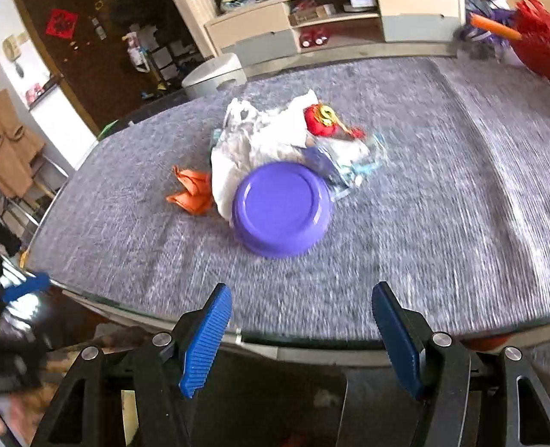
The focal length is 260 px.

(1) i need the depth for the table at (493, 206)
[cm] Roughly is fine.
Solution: about 15 cm
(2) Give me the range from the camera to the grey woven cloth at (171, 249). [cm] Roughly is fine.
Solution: about 24 cm
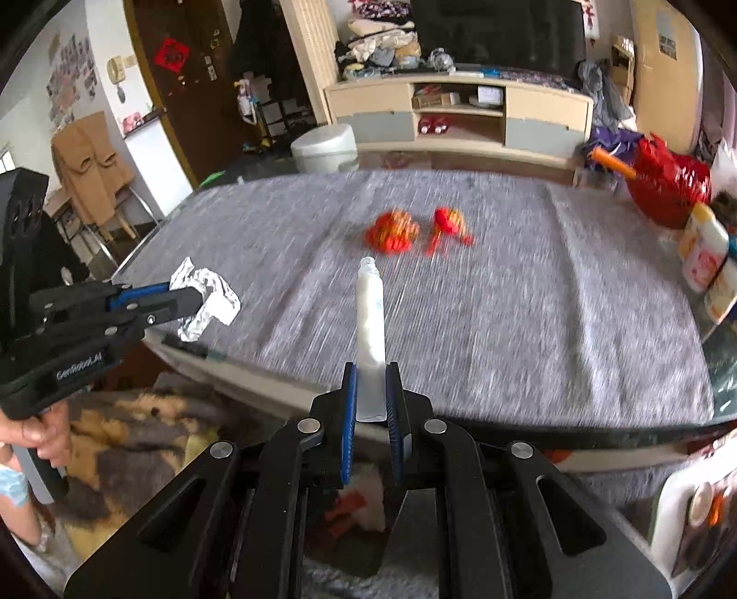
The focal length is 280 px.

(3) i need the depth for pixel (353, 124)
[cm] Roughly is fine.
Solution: about 142 cm
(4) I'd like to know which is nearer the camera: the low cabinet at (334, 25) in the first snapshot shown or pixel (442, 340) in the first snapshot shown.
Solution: pixel (442, 340) in the first snapshot shown
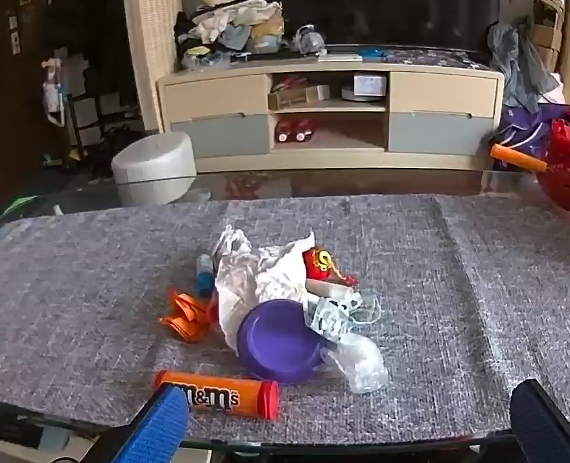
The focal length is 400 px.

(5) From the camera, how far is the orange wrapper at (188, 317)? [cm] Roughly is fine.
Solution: about 36 cm
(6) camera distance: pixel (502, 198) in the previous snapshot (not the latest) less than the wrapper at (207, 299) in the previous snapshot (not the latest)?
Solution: no
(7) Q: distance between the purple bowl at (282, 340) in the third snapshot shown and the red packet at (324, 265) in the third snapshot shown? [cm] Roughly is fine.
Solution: about 12 cm
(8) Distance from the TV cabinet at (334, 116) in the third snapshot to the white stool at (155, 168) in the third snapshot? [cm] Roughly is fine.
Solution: about 87 cm
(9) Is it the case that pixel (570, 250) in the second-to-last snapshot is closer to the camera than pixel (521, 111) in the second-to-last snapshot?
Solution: yes
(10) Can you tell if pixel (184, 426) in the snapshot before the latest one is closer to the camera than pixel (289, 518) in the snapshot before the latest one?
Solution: no
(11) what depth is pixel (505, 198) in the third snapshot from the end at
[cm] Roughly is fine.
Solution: about 15 cm
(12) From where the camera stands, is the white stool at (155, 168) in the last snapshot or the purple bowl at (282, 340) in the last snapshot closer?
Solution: the purple bowl
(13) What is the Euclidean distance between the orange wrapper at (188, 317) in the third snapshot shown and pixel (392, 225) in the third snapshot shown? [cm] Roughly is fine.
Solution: about 29 cm
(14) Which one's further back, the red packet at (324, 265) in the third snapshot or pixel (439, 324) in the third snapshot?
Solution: the red packet at (324, 265) in the third snapshot
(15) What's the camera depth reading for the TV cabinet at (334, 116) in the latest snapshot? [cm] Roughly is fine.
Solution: about 182 cm
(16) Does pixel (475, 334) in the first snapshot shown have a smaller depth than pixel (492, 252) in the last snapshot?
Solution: yes
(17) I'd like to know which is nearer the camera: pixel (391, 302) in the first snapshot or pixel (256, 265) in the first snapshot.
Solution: pixel (391, 302) in the first snapshot
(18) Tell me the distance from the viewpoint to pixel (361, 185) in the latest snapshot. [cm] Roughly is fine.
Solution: about 63 cm
